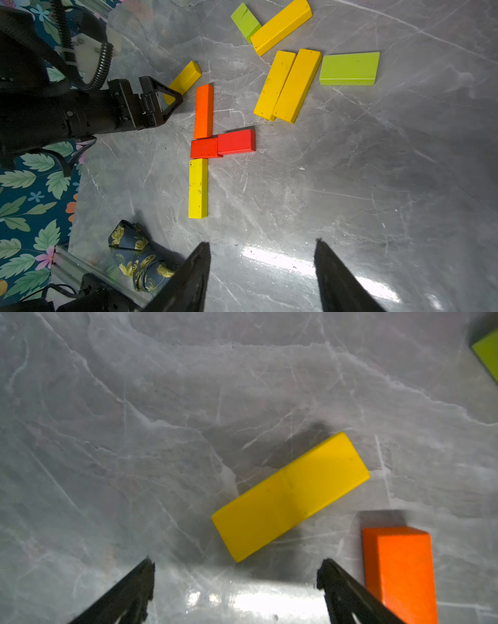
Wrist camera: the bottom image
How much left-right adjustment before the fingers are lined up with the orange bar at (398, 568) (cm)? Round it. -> Right 9 centimeters
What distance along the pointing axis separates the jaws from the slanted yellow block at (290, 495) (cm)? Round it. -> 2 centimeters
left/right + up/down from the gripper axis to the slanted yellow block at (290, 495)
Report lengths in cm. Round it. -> Right 3 centimeters and up 3 centimeters
